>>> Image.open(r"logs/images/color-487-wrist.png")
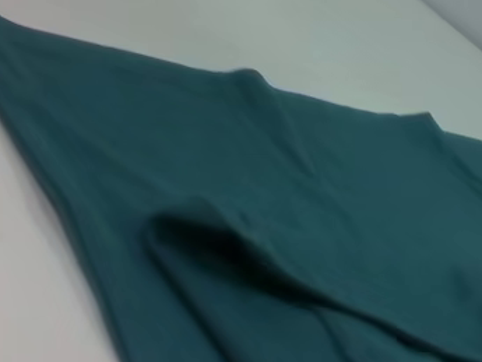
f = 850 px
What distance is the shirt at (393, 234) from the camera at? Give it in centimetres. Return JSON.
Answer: {"value_cm": 45.9}
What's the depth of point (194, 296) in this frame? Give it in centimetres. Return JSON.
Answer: {"value_cm": 31.5}
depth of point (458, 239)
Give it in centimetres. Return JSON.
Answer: {"value_cm": 49.7}
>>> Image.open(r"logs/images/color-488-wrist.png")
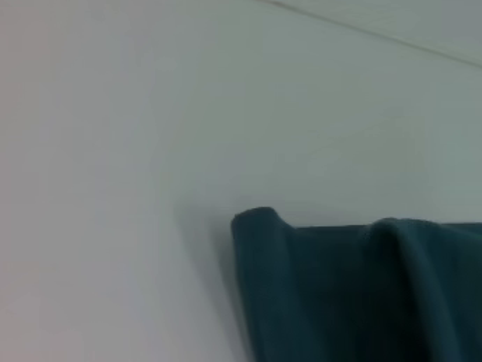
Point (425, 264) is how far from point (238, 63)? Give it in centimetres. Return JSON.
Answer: {"value_cm": 9.9}
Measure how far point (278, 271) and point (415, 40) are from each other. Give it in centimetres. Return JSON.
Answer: {"value_cm": 16.9}
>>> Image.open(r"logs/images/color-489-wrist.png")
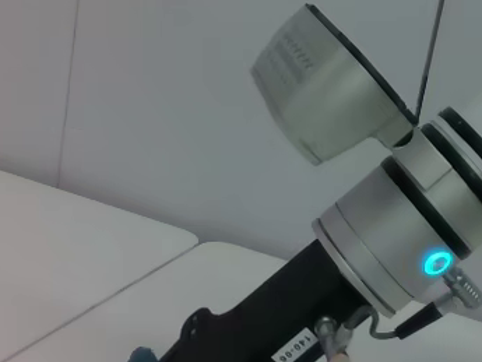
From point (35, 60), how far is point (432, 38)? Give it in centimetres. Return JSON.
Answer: {"value_cm": 44.7}
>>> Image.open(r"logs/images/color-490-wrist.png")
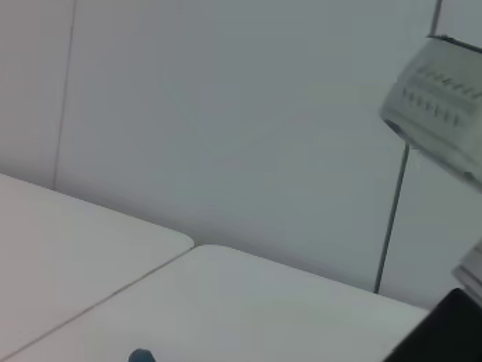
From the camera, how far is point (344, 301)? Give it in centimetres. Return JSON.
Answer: {"value_cm": 81.8}
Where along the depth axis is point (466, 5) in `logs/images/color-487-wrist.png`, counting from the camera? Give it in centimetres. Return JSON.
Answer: {"value_cm": 118.4}
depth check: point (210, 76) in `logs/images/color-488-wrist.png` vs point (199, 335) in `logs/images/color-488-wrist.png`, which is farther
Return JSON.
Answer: {"value": "point (210, 76) in `logs/images/color-488-wrist.png`"}
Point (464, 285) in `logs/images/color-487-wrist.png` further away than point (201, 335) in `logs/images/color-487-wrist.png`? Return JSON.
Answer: {"value": true}
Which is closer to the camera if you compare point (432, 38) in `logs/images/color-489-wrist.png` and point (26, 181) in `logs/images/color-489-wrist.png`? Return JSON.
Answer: {"value": "point (432, 38) in `logs/images/color-489-wrist.png`"}
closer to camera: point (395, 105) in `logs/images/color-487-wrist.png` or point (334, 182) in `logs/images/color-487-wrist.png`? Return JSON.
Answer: {"value": "point (334, 182) in `logs/images/color-487-wrist.png`"}
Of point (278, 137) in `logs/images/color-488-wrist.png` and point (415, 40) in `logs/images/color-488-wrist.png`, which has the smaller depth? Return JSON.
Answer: {"value": "point (278, 137) in `logs/images/color-488-wrist.png`"}
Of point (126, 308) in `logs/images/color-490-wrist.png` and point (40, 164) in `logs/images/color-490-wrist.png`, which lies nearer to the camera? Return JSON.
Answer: {"value": "point (126, 308) in `logs/images/color-490-wrist.png`"}
